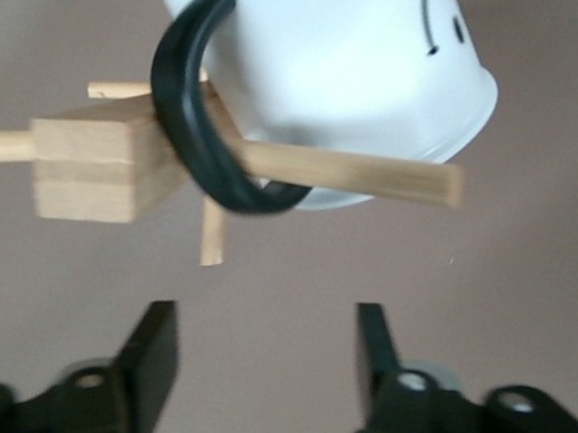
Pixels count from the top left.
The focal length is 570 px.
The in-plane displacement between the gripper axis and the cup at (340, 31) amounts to 0.9 in right and 3.7 in up.
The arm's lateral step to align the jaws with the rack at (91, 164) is 1.5 in left.
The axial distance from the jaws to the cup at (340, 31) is 0.4 in.
